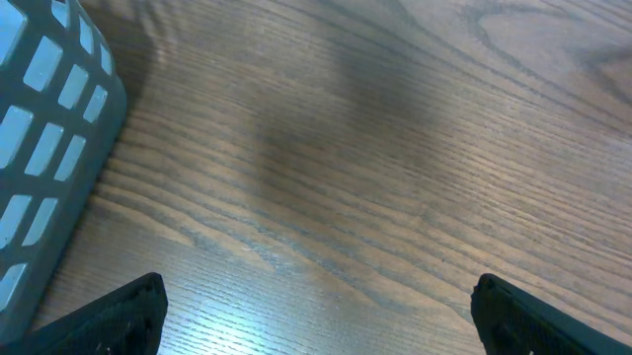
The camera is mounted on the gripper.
Ignoring left-right and up-down, how far ahead of the fingers along the approach axis is the grey plastic lattice basket located at (x=62, y=93)? Use inches.
3.4
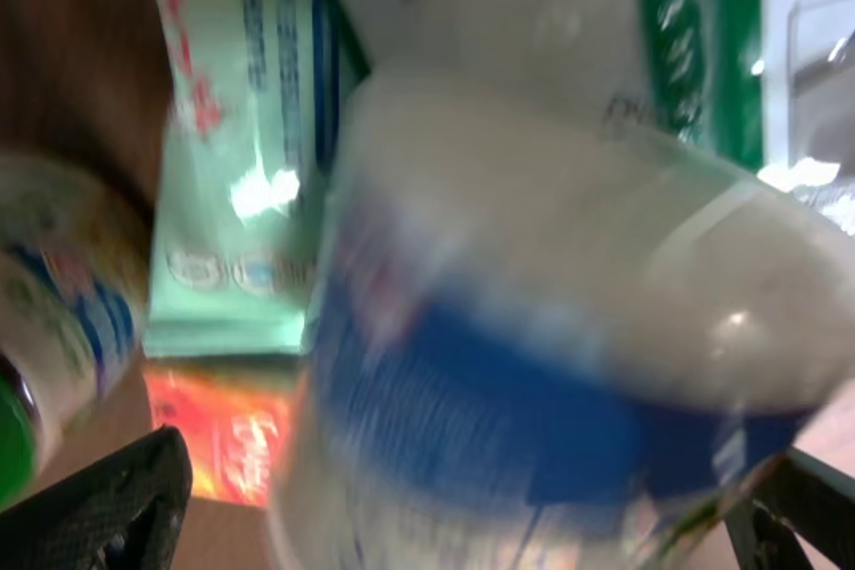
Ignoring left-right and up-down, how far ahead of the fingers along the approach axis is the green packet located at (x=265, y=66)? Use inches.
1.4
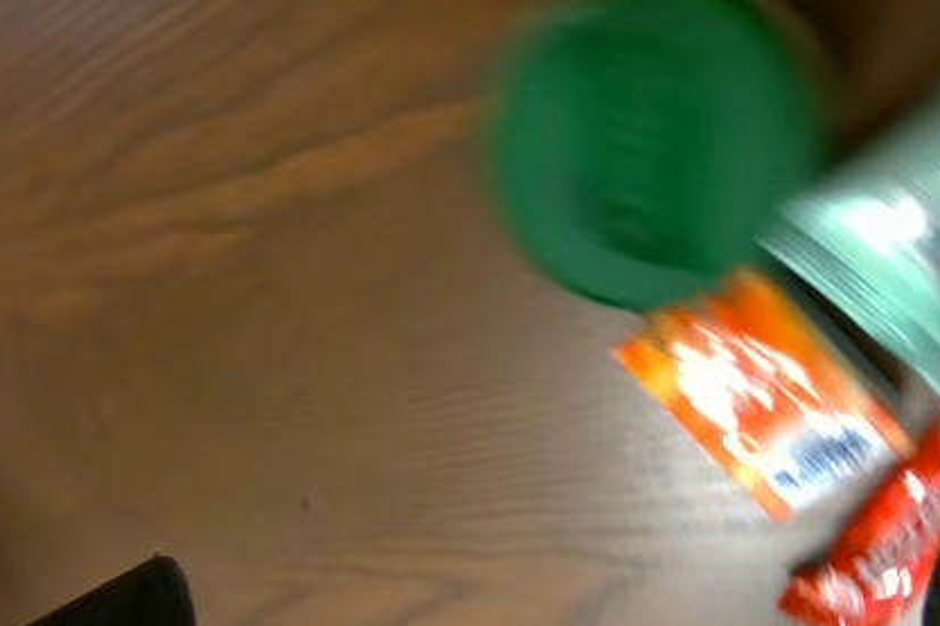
Ignoring left-right and up-down, how far ahead of the fingers along the approach axis is the green-lidded jar located at (x=659, y=133)? Use inches.
2.9
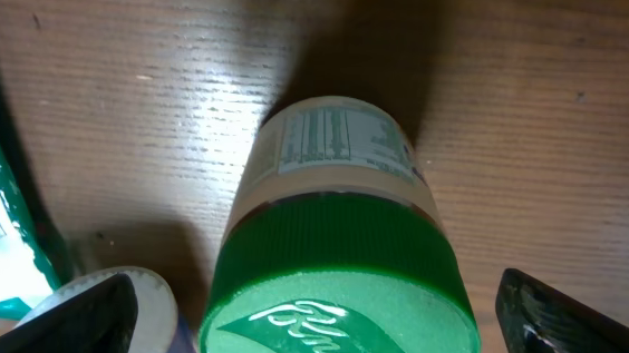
Ignoring left-right and up-down, how far ahead of the fingers along the approach axis is the light green packet located at (x=7, y=278)? Use inches.
2.7
